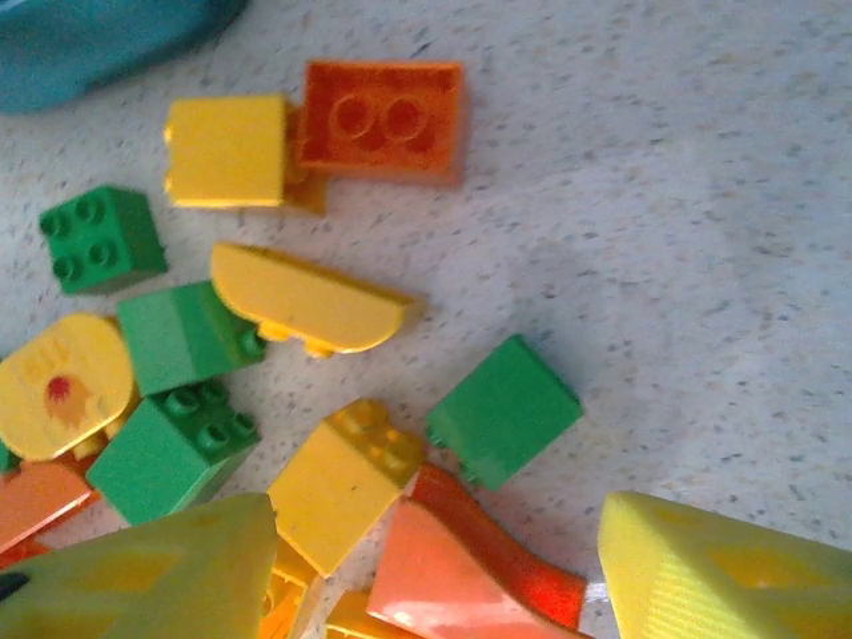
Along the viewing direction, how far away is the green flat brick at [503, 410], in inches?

About 6.2 in

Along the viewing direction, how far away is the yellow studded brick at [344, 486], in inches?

About 6.0 in

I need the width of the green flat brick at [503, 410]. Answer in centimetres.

About 4.0 cm

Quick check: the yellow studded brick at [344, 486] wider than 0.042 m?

No

